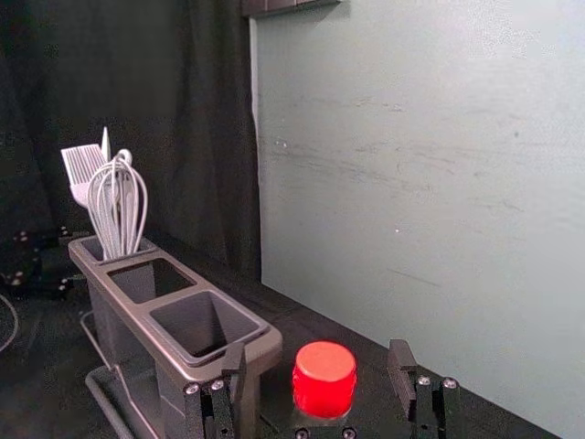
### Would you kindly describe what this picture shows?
A gripper's dark jaws are on either side of a red-capped object, next to a grey holder with light-coloured kitchen utensils, with a dark curtain and a pale grey panel behind.

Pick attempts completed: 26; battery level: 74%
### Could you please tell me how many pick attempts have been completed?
26 pick attempts

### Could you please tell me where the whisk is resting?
In the utensil holder's far compartment

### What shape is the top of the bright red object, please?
Round

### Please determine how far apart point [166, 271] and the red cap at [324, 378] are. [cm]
17.4cm or so.

